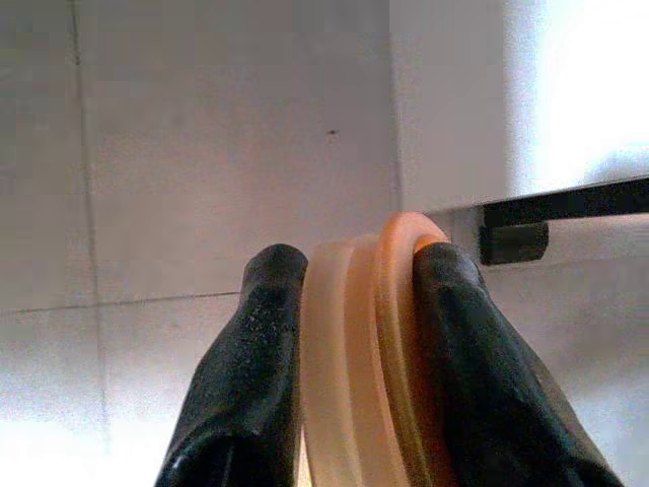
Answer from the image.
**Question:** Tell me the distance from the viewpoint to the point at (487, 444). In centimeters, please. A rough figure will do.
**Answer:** 6 cm

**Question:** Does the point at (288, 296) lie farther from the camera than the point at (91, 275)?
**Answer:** nope

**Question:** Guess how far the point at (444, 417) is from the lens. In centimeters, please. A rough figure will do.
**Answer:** 6 cm

